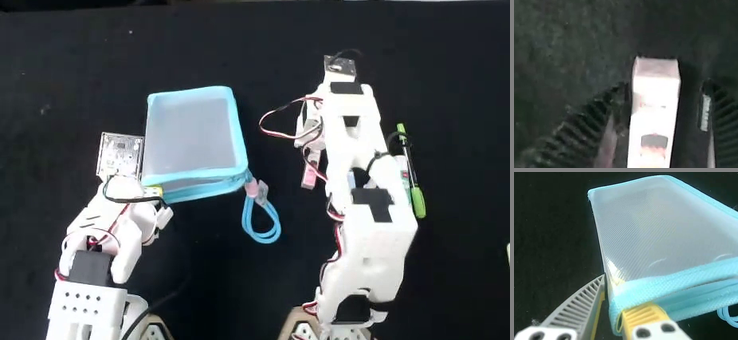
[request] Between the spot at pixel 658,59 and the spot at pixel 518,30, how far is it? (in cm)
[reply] 5.5 centimetres.
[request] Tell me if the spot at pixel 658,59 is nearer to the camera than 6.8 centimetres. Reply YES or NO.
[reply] NO.
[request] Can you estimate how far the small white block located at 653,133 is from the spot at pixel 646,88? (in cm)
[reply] 2.0 centimetres.
